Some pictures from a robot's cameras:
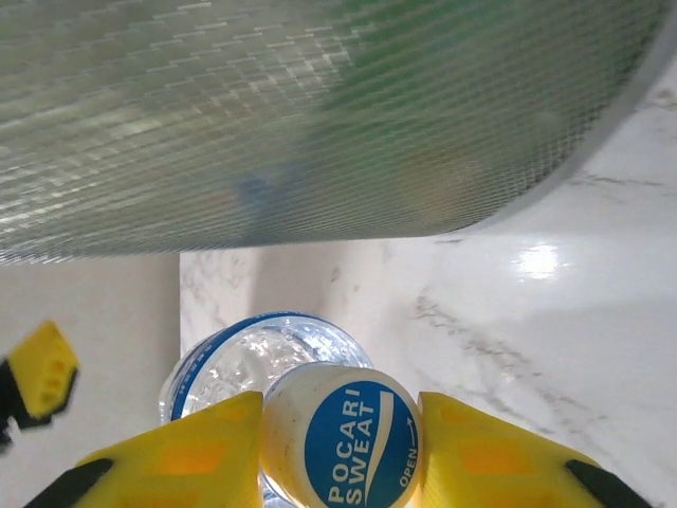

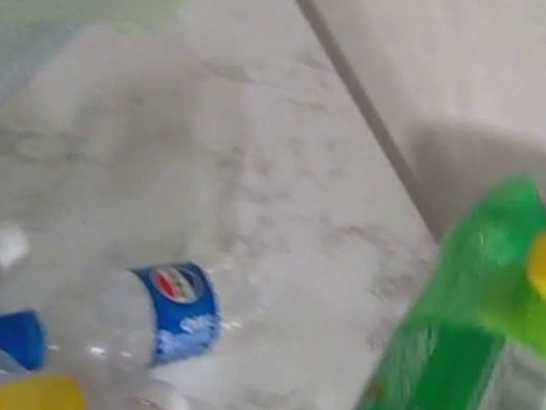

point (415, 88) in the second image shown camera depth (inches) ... 31
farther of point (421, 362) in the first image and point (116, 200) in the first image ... point (421, 362) in the first image
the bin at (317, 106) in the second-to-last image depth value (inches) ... 3
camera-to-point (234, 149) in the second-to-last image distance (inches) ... 3
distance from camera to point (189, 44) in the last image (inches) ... 25
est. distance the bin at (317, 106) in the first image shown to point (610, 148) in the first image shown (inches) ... 5
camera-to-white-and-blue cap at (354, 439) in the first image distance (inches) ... 3
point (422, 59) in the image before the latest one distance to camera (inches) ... 3
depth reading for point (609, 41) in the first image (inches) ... 4
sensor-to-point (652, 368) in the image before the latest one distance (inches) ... 5
